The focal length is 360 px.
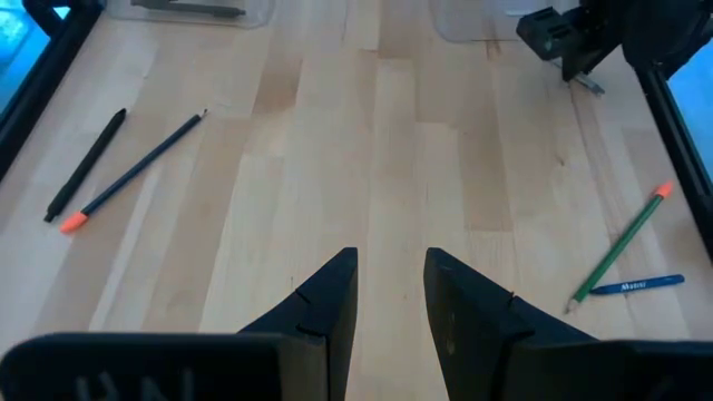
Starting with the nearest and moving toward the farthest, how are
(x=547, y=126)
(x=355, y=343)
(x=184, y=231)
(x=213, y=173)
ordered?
(x=355, y=343)
(x=184, y=231)
(x=213, y=173)
(x=547, y=126)

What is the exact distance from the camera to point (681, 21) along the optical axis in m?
0.309

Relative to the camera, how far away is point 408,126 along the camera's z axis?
1.350 feet

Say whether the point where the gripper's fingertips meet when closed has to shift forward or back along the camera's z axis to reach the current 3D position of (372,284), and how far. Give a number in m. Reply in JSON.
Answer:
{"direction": "forward", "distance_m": 0.219}

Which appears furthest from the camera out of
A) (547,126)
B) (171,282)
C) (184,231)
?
(547,126)

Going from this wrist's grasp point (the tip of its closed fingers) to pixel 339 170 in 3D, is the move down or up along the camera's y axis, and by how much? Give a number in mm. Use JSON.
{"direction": "up", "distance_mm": 54}

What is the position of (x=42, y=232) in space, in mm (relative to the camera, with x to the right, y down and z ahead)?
(-308, 27, 347)

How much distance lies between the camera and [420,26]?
1.605 feet

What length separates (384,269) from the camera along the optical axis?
0.336 meters

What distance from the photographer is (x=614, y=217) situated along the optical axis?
14.23 inches

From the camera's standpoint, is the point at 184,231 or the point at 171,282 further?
the point at 184,231

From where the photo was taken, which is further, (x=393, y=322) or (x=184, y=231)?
(x=184, y=231)

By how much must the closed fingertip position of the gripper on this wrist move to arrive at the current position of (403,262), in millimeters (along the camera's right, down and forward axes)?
(31, 35, 229)

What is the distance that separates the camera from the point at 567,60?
1.254 ft

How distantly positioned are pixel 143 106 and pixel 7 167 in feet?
0.482

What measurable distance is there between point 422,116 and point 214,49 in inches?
11.16

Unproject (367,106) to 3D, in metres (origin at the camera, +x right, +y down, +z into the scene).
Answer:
(0.009, -0.115, 0.424)

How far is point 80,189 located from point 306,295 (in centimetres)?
40.7

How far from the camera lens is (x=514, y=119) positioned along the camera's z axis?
0.417m

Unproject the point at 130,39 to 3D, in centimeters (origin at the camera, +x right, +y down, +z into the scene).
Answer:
(-30.2, -21.8, 47.1)

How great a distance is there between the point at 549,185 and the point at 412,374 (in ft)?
0.782

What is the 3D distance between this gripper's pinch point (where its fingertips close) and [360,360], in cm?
22.1

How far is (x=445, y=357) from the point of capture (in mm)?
87

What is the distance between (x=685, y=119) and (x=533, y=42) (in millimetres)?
219

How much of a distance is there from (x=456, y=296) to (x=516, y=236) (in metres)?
0.304

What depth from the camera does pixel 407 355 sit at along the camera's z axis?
0.990ft

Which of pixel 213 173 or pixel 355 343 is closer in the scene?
pixel 355 343
